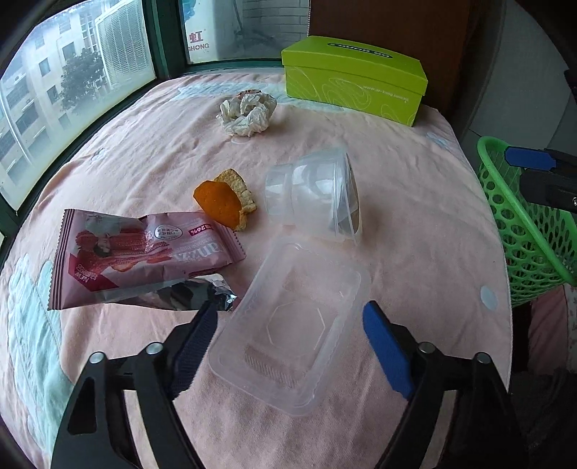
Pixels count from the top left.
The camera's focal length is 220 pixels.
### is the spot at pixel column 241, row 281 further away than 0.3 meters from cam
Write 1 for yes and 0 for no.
0

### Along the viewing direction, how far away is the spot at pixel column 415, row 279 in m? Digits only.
0.142

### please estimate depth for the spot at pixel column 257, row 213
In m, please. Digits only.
0.174

